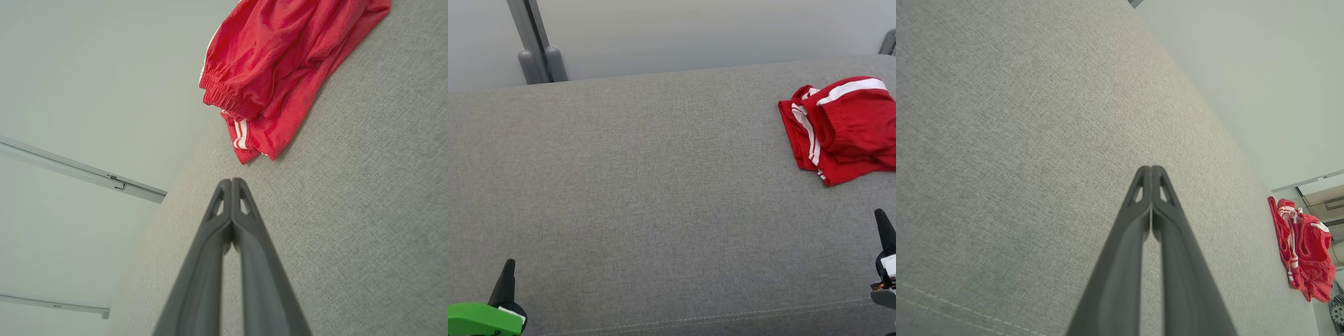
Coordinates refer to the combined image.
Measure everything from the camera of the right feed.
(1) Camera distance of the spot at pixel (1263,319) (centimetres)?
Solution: 29.6 centimetres
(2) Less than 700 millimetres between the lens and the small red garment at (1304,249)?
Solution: Yep
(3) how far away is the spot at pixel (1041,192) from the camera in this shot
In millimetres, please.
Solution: 158 millimetres
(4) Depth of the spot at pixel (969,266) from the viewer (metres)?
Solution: 0.134 metres
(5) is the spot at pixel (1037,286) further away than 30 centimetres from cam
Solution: Nope
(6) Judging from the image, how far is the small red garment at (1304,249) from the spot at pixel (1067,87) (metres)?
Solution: 0.521 metres
